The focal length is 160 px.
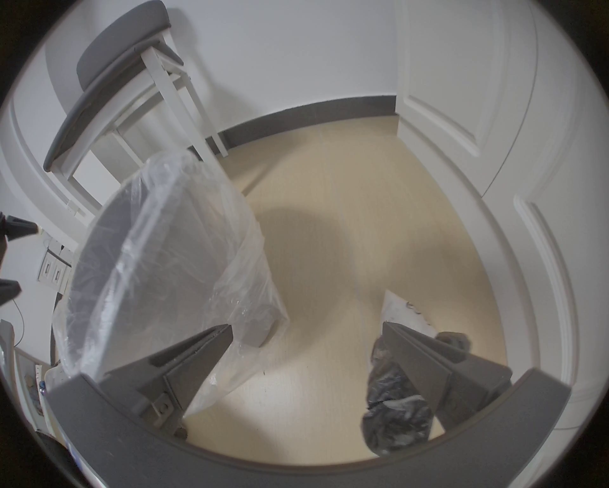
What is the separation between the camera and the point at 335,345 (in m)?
0.225

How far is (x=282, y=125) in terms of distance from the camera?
0.614 meters

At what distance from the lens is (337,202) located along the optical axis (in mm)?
365

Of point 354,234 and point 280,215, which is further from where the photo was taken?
point 280,215

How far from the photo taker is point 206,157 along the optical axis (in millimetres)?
314

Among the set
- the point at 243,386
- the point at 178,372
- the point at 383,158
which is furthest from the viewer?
the point at 383,158

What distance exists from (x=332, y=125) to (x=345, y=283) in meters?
0.647

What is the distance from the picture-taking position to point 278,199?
410mm

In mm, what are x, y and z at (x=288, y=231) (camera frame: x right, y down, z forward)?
(-34, -30, 354)

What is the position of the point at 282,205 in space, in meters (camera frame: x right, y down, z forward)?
(-0.053, -0.097, 0.397)

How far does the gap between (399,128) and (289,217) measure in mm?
491

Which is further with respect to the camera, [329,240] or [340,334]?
[329,240]

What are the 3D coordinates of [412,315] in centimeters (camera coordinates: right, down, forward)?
(14.1, 9.1, 17.9)

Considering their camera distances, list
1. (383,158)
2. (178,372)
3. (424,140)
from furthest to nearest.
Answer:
(383,158)
(424,140)
(178,372)

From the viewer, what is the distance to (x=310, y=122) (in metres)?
0.608

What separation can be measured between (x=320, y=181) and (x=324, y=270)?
24.3 centimetres

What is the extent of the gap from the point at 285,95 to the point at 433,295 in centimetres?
78.6

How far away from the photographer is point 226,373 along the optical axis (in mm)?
229

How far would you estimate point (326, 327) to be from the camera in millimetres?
242

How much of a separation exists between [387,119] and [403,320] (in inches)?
30.61

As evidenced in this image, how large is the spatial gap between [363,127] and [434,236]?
1.703ft

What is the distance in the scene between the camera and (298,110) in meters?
0.562

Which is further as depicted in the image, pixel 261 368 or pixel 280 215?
pixel 280 215
